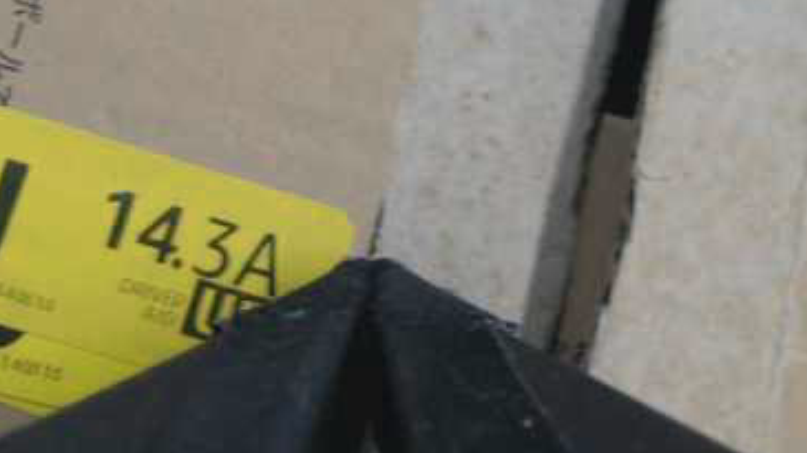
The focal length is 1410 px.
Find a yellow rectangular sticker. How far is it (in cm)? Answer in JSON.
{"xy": [109, 248], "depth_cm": 15.1}
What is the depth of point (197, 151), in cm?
15.5
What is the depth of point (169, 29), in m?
0.16
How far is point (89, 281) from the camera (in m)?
0.15
